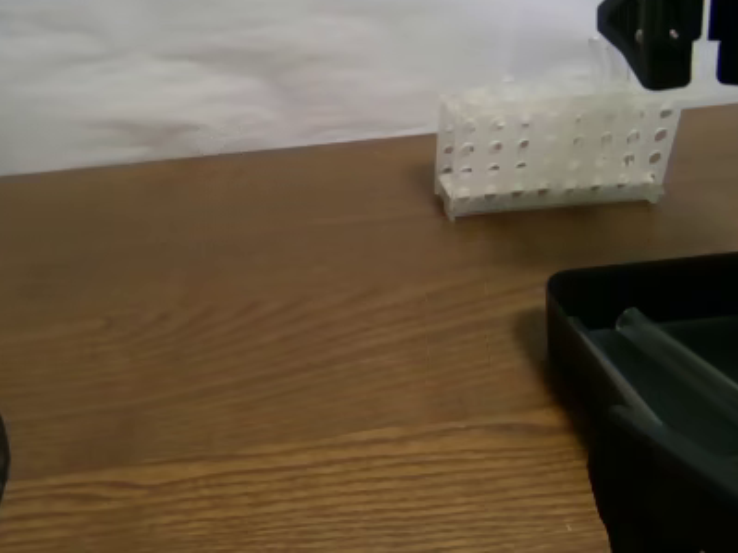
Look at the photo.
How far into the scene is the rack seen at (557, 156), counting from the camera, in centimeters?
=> About 46.6 cm.
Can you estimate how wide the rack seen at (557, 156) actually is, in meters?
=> My estimate is 0.103 m.
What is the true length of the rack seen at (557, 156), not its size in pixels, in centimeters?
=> About 18.3 cm, I think.
